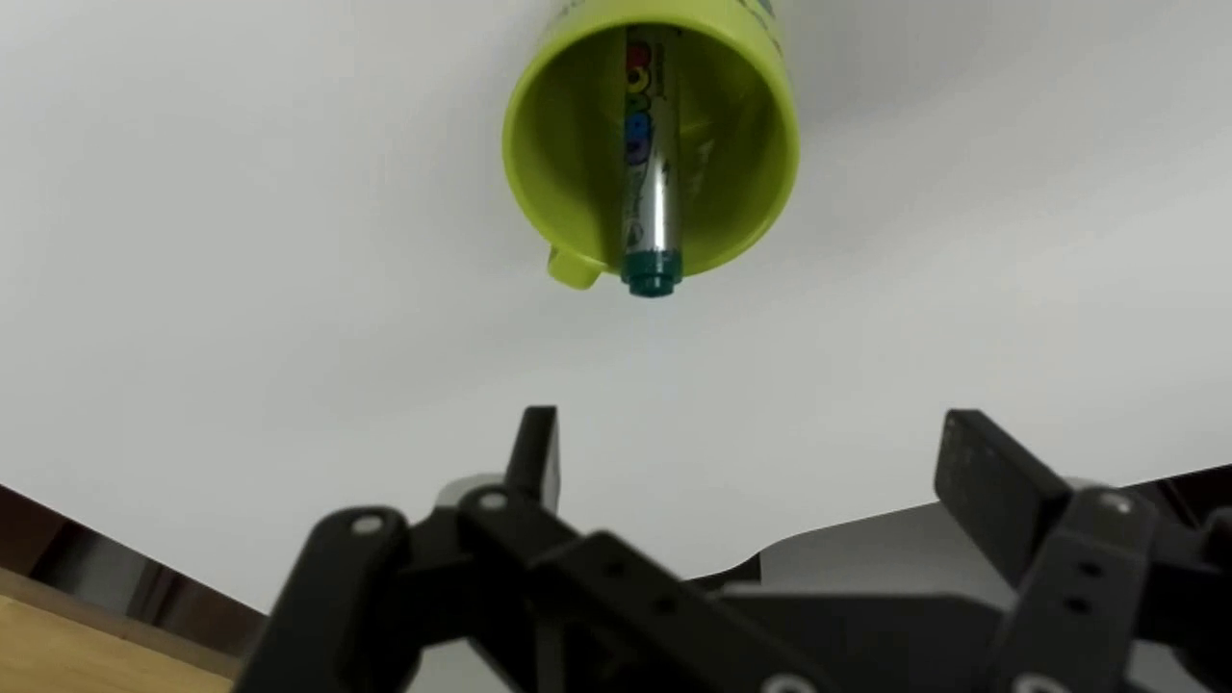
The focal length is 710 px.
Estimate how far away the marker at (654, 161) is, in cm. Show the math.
Real size ≈ 1.7 cm
Edges: (624, 161), (678, 161)
Size in the image = 678 - 624 = 54 px
Distance from the camera = focal length * real size / size in the image = 710 * 1.7 / 54 = 22.4 cm
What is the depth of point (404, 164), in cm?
32.5
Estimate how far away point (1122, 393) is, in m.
0.398
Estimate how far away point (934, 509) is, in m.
0.524
